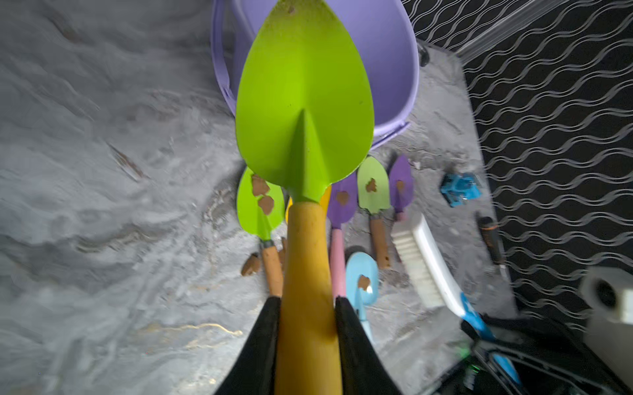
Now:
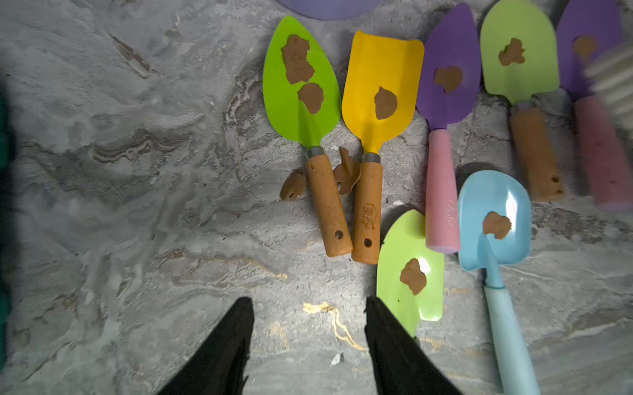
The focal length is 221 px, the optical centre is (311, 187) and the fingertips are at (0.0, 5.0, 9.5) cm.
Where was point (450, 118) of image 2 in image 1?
[342, 221]
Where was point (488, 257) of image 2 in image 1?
[359, 302]
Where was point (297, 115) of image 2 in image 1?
[256, 216]
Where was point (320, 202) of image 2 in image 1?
[271, 278]
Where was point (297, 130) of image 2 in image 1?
[256, 226]
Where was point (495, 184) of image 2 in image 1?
[362, 259]
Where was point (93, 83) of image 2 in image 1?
[84, 183]
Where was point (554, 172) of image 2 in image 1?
[386, 254]
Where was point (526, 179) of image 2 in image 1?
[376, 257]
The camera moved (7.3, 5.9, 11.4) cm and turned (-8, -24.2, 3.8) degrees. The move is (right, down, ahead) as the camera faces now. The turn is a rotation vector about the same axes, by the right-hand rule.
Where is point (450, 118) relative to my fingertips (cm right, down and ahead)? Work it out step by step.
In image 1: (342, 221)
Lens distortion: small, but non-square pixels can throw off triangulation
Depth by eye ~ 21.9 cm
Right of the camera ~ 13.8 cm
Down from the camera ~ -6.4 cm
Offset = (right, down, depth) - fingertips = (13.8, -6.4, 21.9) - (0.0, 5.0, 9.5) = (13.8, -11.4, 12.4) cm
Is that point where the fingertips would close? no
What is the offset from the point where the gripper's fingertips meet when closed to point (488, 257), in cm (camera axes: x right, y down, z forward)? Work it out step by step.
In image 1: (359, 302)
Lens distortion: small, but non-square pixels can throw off triangulation
Depth by eye ~ 20.7 cm
Right of the camera ~ 16.5 cm
Down from the camera ~ 6.2 cm
Offset = (right, down, depth) - fingertips = (16.5, 6.2, 20.7) - (0.0, 5.0, 9.5) = (16.5, 1.2, 11.2) cm
Is that point where the fingertips would close? no
